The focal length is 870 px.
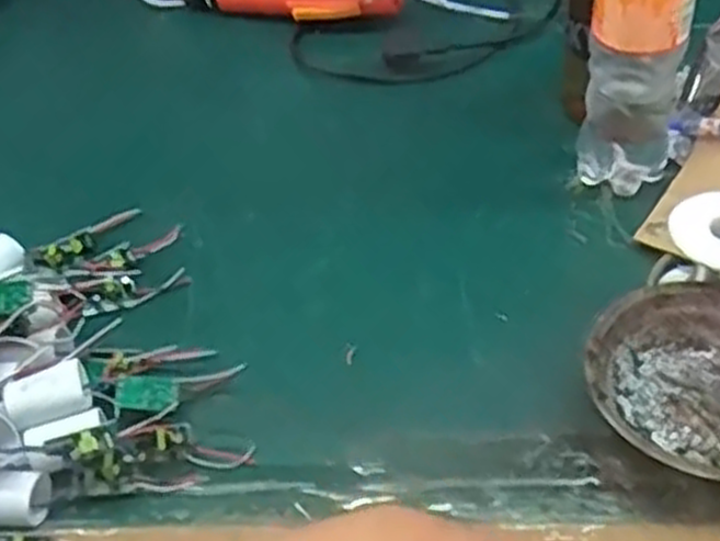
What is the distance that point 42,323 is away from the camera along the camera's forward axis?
0.55 meters

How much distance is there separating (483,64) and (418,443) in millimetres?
377

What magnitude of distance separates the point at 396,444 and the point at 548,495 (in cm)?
9.1

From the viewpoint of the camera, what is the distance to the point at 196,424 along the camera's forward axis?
1.709 feet

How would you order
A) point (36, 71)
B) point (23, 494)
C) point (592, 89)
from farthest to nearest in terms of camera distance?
point (36, 71) > point (592, 89) > point (23, 494)

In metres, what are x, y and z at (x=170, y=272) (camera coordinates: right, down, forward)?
(-0.132, 0.002, 0.605)

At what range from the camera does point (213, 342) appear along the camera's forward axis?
1.824 ft

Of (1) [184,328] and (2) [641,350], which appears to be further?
(1) [184,328]

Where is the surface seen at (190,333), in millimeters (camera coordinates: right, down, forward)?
(-111, 41, 566)

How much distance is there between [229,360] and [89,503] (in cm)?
11.8

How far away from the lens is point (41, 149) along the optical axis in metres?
1.00

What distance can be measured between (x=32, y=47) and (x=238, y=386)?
566 millimetres

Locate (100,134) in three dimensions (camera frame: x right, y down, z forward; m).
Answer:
(-0.316, -0.165, 1.048)

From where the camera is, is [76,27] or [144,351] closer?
[144,351]

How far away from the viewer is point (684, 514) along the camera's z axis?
44.7cm

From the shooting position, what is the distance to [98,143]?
3.450ft

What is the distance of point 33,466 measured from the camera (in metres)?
0.48

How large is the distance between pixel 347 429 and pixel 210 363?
0.10 m

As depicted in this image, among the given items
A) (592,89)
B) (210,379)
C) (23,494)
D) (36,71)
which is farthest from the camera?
(36,71)

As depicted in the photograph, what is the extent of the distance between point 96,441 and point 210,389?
3.11 inches

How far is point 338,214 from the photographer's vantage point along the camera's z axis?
0.64 meters

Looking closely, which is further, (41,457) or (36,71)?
(36,71)

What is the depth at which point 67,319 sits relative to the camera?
1.835 feet
